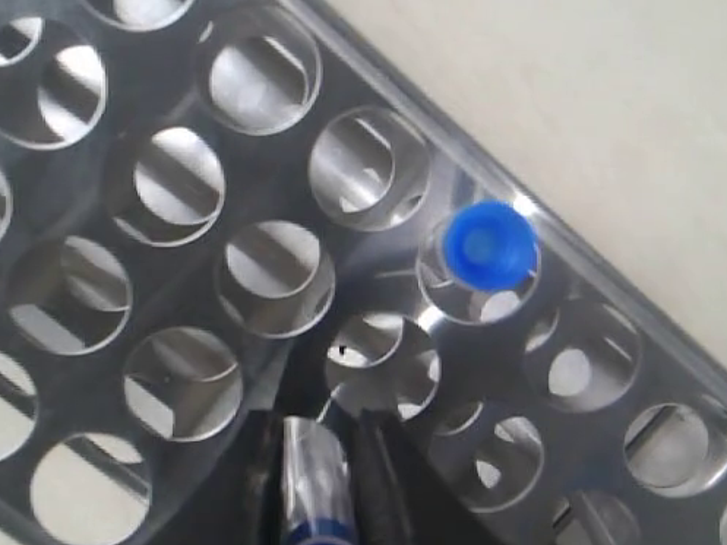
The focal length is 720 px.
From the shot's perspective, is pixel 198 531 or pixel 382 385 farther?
pixel 382 385

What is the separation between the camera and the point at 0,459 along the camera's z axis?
128 mm

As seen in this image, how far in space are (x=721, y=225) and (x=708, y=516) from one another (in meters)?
0.114

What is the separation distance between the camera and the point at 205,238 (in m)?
0.126

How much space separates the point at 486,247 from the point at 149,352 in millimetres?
68

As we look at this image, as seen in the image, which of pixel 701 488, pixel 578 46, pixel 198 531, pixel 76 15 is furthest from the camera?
pixel 578 46

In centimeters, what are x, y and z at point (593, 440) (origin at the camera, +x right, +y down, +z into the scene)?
(4.3, 3.1, 13.8)

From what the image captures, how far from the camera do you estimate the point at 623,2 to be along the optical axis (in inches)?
8.48

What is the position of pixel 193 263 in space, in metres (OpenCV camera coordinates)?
(-0.030, -0.002, 0.127)

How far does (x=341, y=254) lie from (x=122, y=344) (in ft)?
0.139

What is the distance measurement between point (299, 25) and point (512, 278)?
5.8 cm

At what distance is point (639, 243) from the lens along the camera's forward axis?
0.744ft

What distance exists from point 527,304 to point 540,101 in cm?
10.4

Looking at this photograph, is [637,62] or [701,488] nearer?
[701,488]

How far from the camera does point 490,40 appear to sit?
0.213 m

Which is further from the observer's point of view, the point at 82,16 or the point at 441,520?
the point at 82,16

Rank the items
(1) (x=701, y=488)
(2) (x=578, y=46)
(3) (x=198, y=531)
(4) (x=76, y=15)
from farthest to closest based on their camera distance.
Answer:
(2) (x=578, y=46) > (1) (x=701, y=488) > (4) (x=76, y=15) > (3) (x=198, y=531)

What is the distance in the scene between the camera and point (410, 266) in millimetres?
130

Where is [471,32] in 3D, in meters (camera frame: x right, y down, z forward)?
(0.031, -0.070, 0.212)

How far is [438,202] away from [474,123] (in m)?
0.096

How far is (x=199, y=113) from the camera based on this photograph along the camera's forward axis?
122 millimetres

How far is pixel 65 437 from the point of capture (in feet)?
0.423

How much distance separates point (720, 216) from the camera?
228mm
